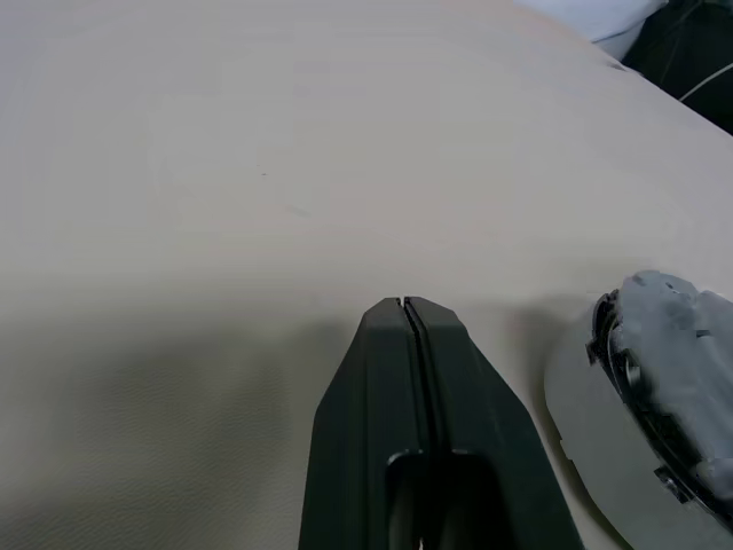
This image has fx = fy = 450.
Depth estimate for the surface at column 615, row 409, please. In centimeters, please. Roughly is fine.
11 cm
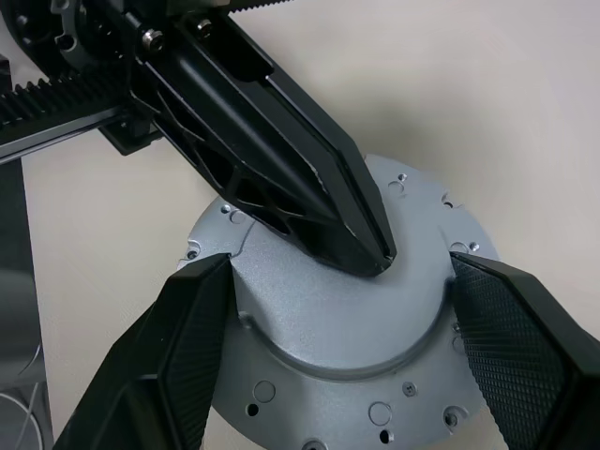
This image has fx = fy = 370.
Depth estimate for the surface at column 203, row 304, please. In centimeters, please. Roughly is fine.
8 cm
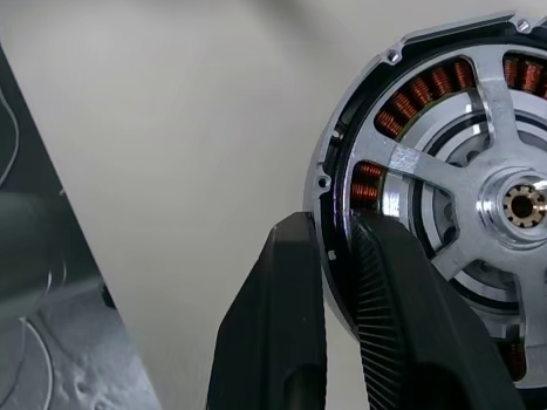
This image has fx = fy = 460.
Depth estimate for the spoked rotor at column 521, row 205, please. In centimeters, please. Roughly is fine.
9 cm
